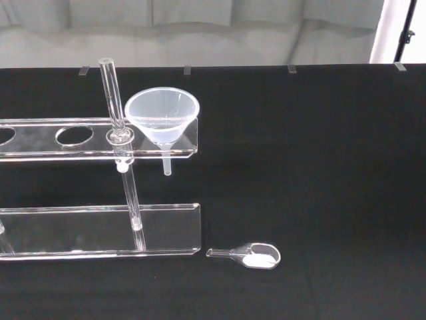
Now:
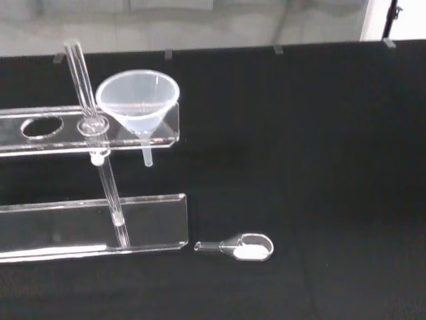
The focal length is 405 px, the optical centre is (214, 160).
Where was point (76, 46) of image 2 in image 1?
[110, 64]
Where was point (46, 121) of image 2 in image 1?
[78, 130]
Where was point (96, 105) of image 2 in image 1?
[125, 117]
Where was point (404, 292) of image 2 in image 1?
[403, 305]
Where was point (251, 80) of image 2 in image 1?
[266, 97]
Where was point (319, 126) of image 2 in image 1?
[329, 144]
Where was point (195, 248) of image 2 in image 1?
[207, 254]
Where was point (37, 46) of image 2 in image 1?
[63, 57]
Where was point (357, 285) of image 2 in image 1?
[359, 296]
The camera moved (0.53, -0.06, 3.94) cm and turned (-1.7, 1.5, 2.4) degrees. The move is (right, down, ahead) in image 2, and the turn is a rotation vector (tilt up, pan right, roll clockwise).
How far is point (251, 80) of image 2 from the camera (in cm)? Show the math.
Same point in image 1: (266, 97)
Lens distortion: small
With the camera's turn undone = (266, 97) rotated by (1.7, -1.5, -2.4) degrees = (253, 83)
Parallax in y = 83 - 80 = 3 px, too small to triangulate
Depth ≈ 89.4 cm
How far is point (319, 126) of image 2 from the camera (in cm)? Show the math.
Same point in image 1: (329, 144)
Lens distortion: small
With the camera's turn undone = (329, 144) rotated by (1.7, -1.5, -2.4) degrees = (317, 128)
Parallax in x = 317 - 319 = -2 px, too small to triangulate
Depth ≈ 76.8 cm
